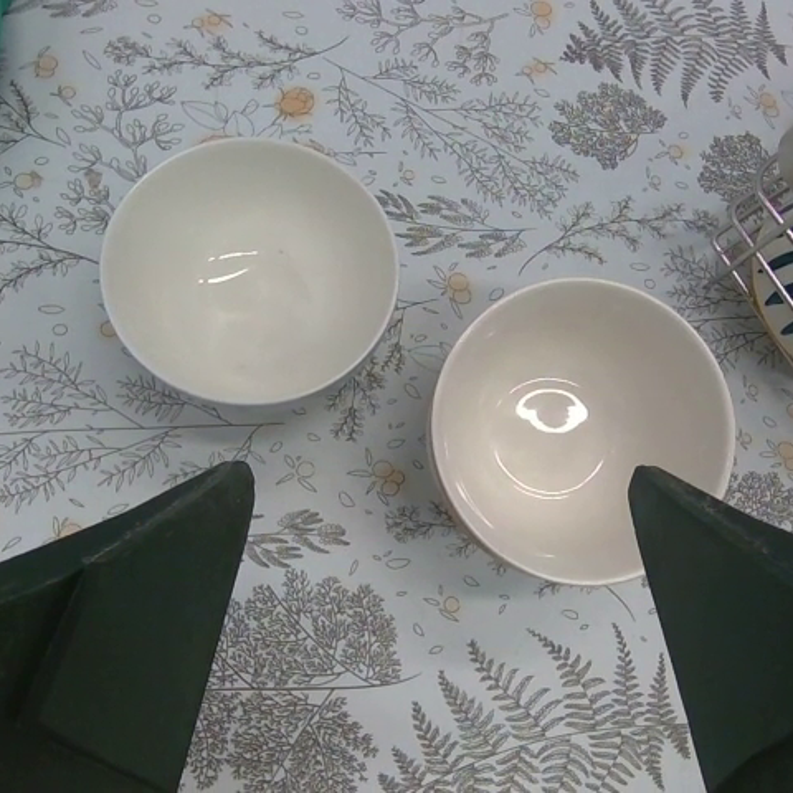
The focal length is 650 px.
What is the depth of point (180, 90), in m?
0.345
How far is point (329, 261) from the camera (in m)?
0.304
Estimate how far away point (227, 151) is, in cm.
27.4
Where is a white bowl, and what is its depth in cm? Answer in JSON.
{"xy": [251, 271], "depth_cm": 30.9}
